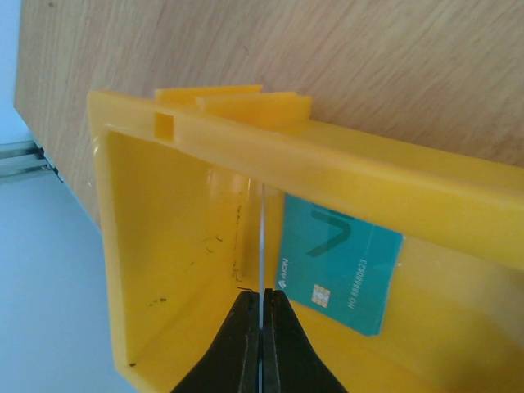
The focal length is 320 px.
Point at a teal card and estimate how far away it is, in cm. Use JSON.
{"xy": [337, 262], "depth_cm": 14.8}
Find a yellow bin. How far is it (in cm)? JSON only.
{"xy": [463, 243], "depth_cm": 4.9}
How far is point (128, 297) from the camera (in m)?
0.121
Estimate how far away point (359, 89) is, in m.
0.124
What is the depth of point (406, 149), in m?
0.106
